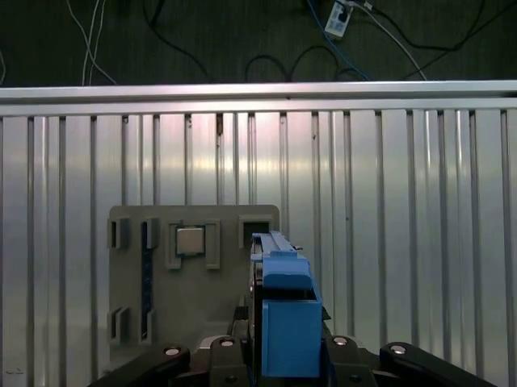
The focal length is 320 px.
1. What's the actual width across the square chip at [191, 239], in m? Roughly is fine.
Probably around 0.03 metres.
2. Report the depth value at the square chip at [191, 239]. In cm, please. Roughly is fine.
Close to 38 centimetres.
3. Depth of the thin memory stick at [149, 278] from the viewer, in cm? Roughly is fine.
Roughly 38 centimetres.
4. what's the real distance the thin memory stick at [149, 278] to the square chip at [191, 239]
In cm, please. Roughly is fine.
roughly 7 centimetres
